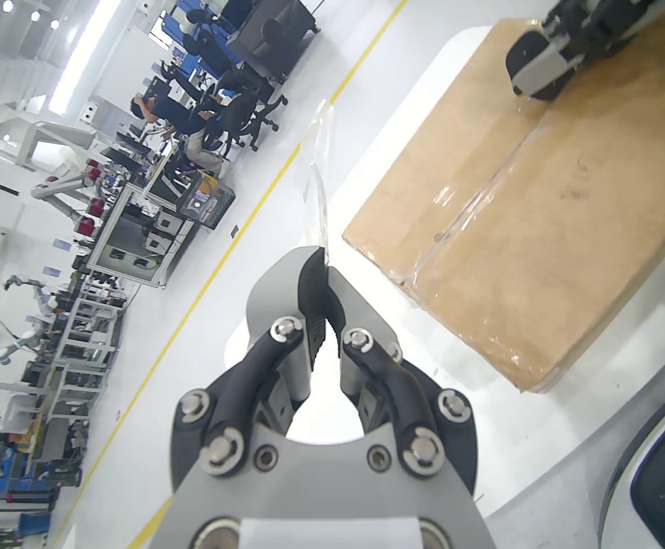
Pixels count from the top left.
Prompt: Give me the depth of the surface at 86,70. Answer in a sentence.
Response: Judging by eye, the surface at 86,70 is 4.38 m from the camera.

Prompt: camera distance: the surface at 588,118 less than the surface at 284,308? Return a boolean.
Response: false

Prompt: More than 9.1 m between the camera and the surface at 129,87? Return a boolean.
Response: false

